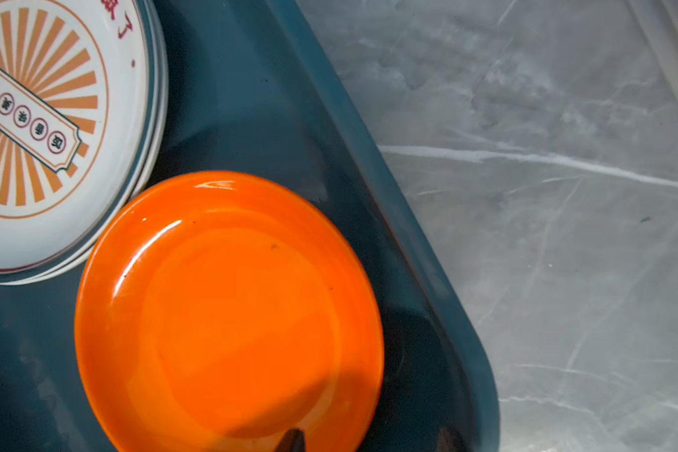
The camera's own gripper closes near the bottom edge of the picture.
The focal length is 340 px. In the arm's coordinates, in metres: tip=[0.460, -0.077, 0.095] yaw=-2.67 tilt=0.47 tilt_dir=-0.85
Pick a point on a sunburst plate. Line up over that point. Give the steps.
Sunburst plate: at (19, 102)
Spot straight below the gripper: (391, 364)
Error right in the picture ≈ -0.199 m
Error up in the picture ≈ 0.125 m
Picture right, in the arm's axes = (cos(yaw), sin(yaw)) = (cos(-2.67), sin(-2.67)) = (-0.891, -0.454)
Picture up, in the arm's axes = (-sin(yaw), cos(yaw)) = (0.454, -0.891)
Move = error right · picture right + error up · picture up = -0.199 · (-0.891, -0.454) + 0.125 · (0.454, -0.891) = (0.234, -0.021) m
Goal = tip + move = (0.460, -0.077) + (0.234, -0.021) = (0.694, -0.098) m
Distance to move = √(0.234² + (-0.021)²) = 0.235 m
Lined up already (within 0.02 m)? 0.235 ≥ 0.02, so no
